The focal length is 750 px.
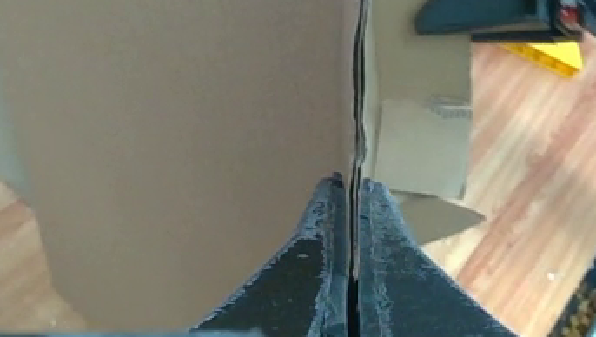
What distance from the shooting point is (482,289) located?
474mm

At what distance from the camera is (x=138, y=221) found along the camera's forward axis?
29.4 centimetres

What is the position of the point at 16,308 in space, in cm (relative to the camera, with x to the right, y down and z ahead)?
(-13.5, 6.7, 38.2)

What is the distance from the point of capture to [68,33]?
253 mm

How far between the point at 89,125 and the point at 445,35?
0.701 feet

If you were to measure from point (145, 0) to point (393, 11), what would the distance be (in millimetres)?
215

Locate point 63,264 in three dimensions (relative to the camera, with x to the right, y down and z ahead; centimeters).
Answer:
(-10.9, 4.4, 36.6)

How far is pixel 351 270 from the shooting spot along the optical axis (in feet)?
0.332

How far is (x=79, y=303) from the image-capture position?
379 millimetres

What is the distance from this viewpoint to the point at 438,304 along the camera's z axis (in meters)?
0.087

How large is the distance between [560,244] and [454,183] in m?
0.098

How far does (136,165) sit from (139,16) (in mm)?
67

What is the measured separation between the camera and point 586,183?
0.546 meters

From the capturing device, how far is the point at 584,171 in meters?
0.551

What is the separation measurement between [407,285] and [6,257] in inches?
13.32

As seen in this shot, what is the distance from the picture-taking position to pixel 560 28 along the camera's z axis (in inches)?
15.04

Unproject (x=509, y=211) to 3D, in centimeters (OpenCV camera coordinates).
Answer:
(14.6, 2.9, 51.0)
